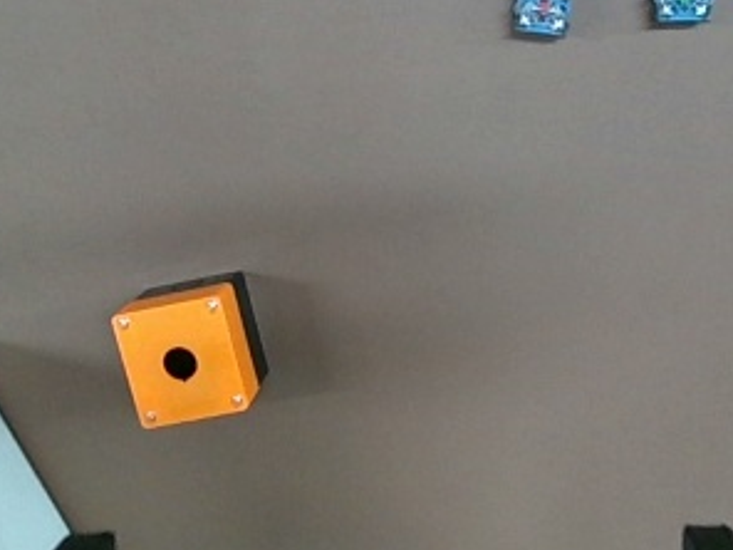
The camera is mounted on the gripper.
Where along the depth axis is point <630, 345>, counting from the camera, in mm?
651 mm
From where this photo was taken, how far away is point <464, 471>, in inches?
27.2 in
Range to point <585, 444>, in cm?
67.4 cm
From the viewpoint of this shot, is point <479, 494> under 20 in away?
no
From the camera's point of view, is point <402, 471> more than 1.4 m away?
no
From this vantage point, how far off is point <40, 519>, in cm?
70.3 cm
